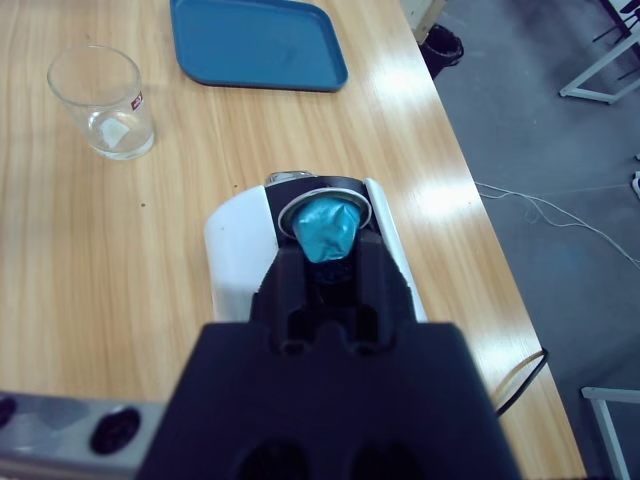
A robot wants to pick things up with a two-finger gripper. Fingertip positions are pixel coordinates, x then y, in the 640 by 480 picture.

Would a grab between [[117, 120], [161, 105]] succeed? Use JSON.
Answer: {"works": false, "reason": "finger_hits_object"}

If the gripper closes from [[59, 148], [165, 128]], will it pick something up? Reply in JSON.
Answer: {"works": false, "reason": "slips"}

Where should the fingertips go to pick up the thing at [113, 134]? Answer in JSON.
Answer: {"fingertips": [[50, 103], [150, 81]]}

